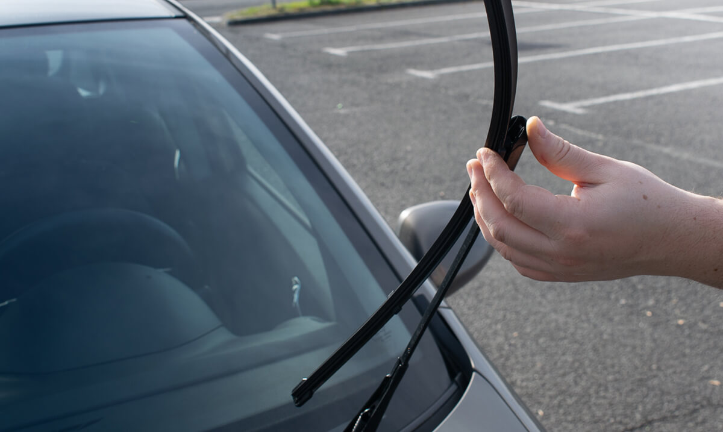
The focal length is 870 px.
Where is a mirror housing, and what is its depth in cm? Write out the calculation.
Location: (428, 231)
Endpoints: (405, 209), (476, 274)
Apparent size = sqrt((476 - 405)^2 + (274 - 209)^2) = 96 px
Real size ≈ 19.0 cm
Depth = focal length * real size / apparent size = 870 * 19.0 / 96 = 172.2 cm
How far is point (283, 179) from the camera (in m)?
1.716
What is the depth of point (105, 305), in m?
1.457
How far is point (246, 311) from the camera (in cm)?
153.5
